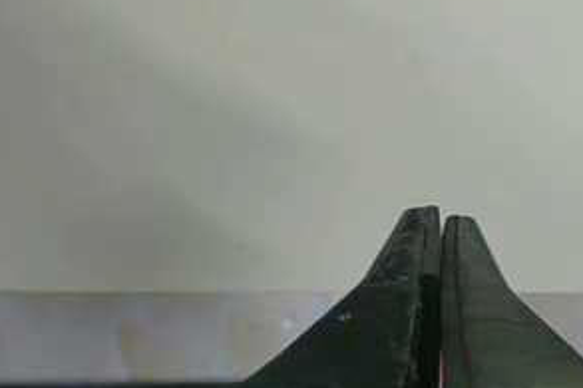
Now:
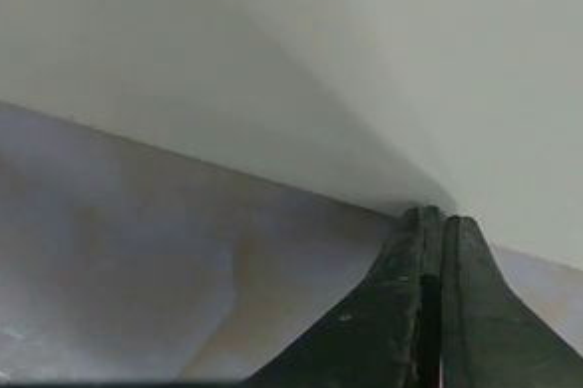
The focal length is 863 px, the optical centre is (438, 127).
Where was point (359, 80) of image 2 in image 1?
[181, 188]
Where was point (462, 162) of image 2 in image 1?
[281, 229]
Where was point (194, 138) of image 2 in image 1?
[65, 259]
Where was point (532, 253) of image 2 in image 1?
hidden
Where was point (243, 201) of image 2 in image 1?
[116, 297]
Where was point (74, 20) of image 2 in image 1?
out of view
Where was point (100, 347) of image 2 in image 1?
out of view
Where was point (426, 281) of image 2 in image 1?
on the gripper
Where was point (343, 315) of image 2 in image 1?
on the gripper
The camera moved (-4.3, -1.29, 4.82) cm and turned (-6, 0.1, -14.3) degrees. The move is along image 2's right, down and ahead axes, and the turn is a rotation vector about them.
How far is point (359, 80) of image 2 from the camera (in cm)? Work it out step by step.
In image 1: (181, 188)
Lens distortion: small
Without the rotation = (181, 188) rotated by (6, -0.1, 14.3) degrees = (183, 33)
Parallax in x = 183 - 359 = -176 px
Pixels from centre = 183 - 438 = -255 px
Depth = (focal length · move right - pixels from centre · move ahead) / parallax = (863 · (-4.3) - (-255) · 4.82) / (-176) = (-3710.9 - (-1229.1)) / (-176) = -2481.8 / (-176) = 14.1 cm
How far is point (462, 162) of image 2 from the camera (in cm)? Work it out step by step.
In image 1: (281, 229)
Lens distortion: small
Without the rotation = (281, 229) rotated by (6, -0.1, 14.3) degrees = (271, 97)
Parallax in x = 271 - 462 = -191 px
Pixels from centre = 271 - 438 = -167 px
Depth = (focal length · move right - pixels from centre · move ahead) / parallax = (863 · (-4.3) - (-167) · 4.82) / (-191) = (-3710.9 - (-804.94)) / (-191) = -2905.96 / (-191) = 15.2 cm
